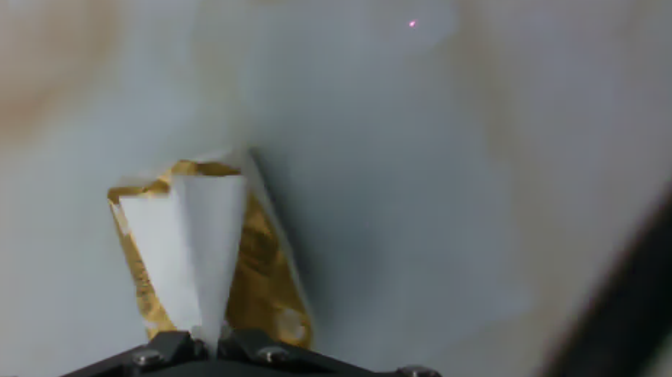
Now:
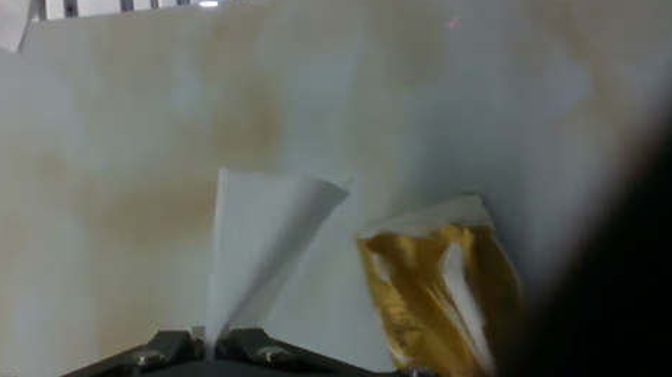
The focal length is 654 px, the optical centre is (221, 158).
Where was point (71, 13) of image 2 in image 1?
out of view
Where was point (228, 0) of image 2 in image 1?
out of view
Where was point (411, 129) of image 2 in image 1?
[263, 50]
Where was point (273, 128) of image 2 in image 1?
[112, 32]
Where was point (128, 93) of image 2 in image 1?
out of view
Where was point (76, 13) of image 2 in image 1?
out of view
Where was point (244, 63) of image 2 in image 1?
out of view
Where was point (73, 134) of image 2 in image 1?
out of view
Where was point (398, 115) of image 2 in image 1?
[250, 32]
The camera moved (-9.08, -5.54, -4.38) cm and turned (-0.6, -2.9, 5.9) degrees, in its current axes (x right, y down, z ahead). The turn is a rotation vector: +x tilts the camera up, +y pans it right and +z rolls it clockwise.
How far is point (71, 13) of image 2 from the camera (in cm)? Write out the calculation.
In image 1: out of view, so can't triangulate
Depth ≈ 45.7 cm
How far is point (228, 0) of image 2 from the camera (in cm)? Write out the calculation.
In image 1: out of view, so can't triangulate
Depth ≈ 45.2 cm
